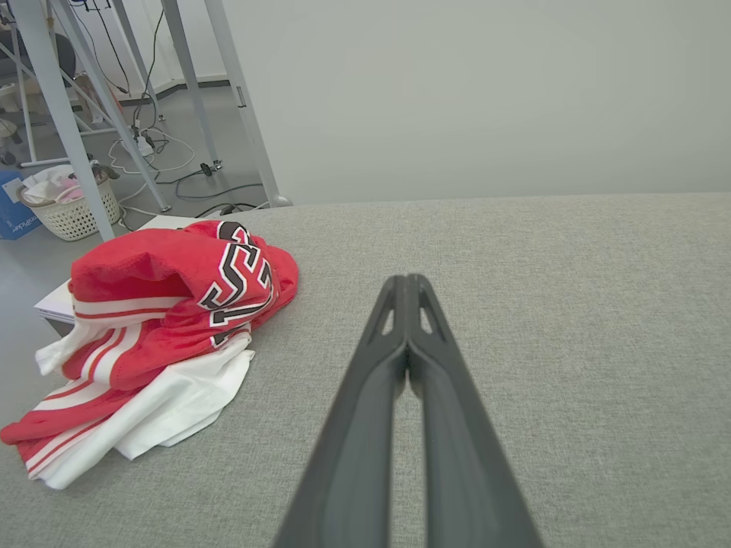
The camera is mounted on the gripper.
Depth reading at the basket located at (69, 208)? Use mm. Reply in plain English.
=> I'd say 1159 mm.
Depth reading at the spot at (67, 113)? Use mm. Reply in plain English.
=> I'd say 860 mm.
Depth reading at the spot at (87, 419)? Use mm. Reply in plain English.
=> I'd say 258 mm.
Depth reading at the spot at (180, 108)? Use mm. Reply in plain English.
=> I'd say 2432 mm.
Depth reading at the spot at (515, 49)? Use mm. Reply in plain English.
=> I'd say 503 mm.
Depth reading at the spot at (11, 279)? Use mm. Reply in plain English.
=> I'd say 1133 mm.
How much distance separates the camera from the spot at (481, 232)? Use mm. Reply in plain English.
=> I'd say 370 mm.
